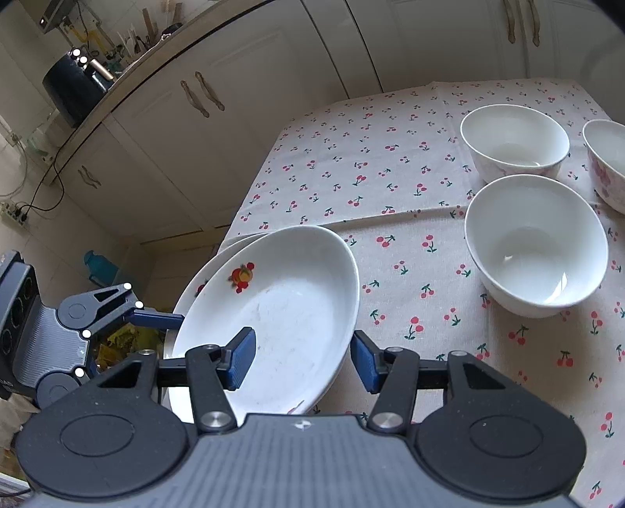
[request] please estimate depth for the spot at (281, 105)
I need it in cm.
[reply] 67.1 centimeters
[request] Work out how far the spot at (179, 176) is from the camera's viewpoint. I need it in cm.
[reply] 97.6 centimeters
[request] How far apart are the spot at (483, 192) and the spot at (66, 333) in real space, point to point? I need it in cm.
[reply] 34.4 centimeters
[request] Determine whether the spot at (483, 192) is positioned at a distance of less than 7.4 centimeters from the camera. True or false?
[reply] false
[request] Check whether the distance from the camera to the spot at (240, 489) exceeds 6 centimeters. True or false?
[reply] false
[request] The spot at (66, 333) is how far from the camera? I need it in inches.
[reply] 7.1 inches
